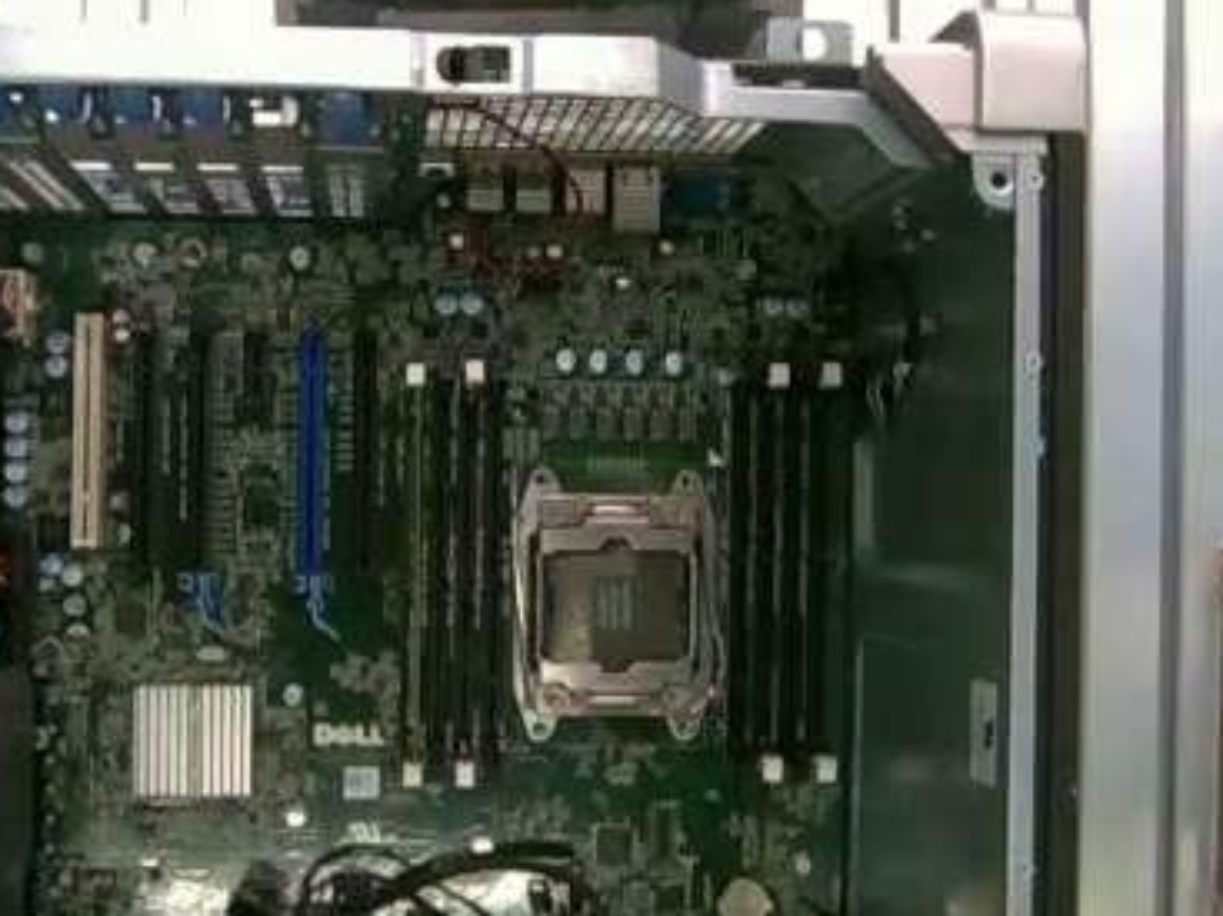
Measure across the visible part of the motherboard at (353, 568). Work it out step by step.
True span ≈ 29.1 cm
Edges: (36, 571), (806, 565)
Span in the image = sqrt((806 - 36)^2 + (571 - 565)^2) = 770 px
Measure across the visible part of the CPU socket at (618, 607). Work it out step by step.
True span ≈ 8.3 cm
Edges: (618, 494), (618, 714)
Span in the image = 714 - 494 = 220 px
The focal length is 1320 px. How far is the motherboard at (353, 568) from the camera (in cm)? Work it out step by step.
Distance = focal length * true span / span in the image = 1320 * 29.1 / 770 = 49.9 cm
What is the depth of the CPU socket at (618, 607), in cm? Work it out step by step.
Distance = focal length * true span / span in the image = 1320 * 8.3 / 220 = 49.8 cm
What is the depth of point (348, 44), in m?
0.35
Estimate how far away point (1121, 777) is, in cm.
53.5
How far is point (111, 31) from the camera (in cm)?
34.8
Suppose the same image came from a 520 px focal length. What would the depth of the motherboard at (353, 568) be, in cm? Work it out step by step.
Distance = focal length * true span / span in the image = 520 * 29.1 / 770 = 19.7 cm
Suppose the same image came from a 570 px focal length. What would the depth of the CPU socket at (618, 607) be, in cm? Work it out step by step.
Distance = focal length * true span / span in the image = 570 * 8.3 / 220 = 21.5 cm
